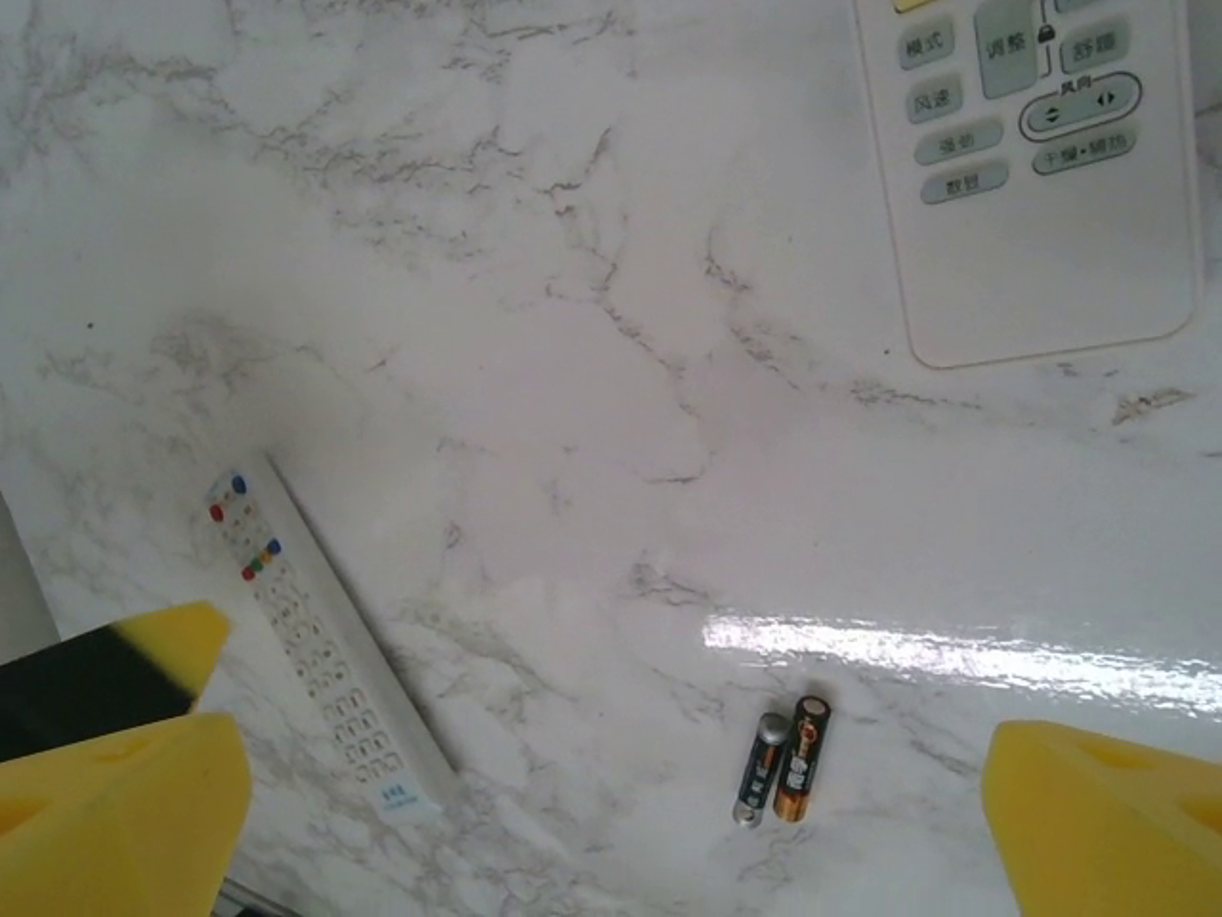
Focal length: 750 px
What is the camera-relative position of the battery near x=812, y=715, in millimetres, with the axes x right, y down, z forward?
(60, 74, 221)
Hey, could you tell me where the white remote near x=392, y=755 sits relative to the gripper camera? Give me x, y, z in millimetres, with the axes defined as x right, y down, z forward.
(-94, 125, 321)
